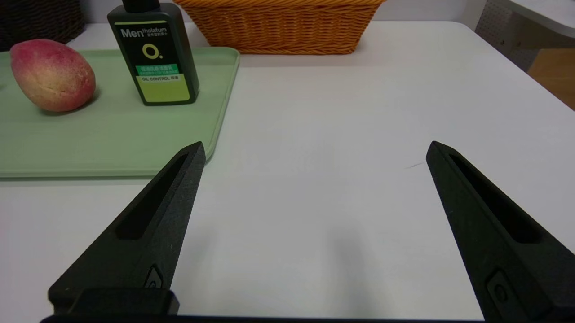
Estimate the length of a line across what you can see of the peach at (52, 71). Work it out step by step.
Actual size ≈ 7.6 cm
Edge pixels: (44, 39), (62, 111)
Apparent size = √((62 − 44)² + (111 − 39)²) = 74 px
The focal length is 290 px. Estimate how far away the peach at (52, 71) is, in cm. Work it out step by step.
Depth = focal length × actual size ÷ apparent size = 290 × 7.6 ÷ 74 = 29.8 cm
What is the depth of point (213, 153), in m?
0.285
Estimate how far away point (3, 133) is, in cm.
30.9
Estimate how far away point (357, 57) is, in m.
0.444
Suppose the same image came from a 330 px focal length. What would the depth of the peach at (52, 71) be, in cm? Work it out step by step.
Depth = focal length × actual size ÷ apparent size = 330 × 7.6 ÷ 74 = 33.9 cm
